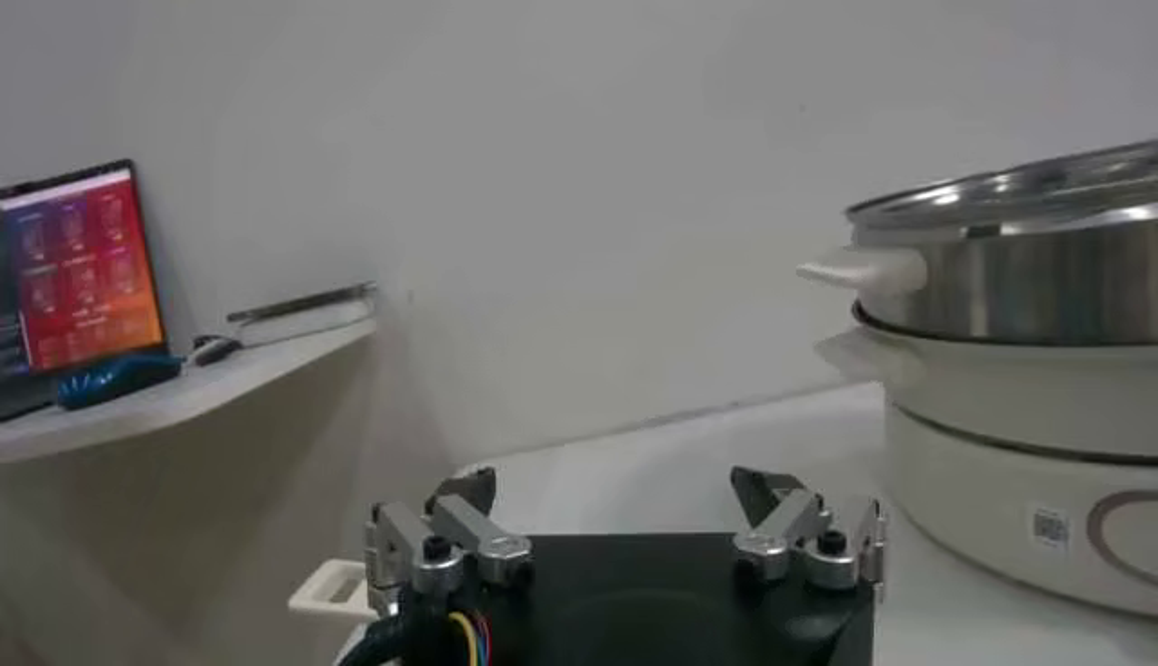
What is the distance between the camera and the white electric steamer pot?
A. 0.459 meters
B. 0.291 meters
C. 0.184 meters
B.
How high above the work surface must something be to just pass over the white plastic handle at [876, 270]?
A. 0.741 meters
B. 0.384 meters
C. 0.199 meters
C.
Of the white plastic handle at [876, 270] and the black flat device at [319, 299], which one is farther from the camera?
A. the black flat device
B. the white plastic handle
A.
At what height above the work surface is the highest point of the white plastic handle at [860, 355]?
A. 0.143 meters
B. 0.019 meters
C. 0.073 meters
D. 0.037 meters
A.
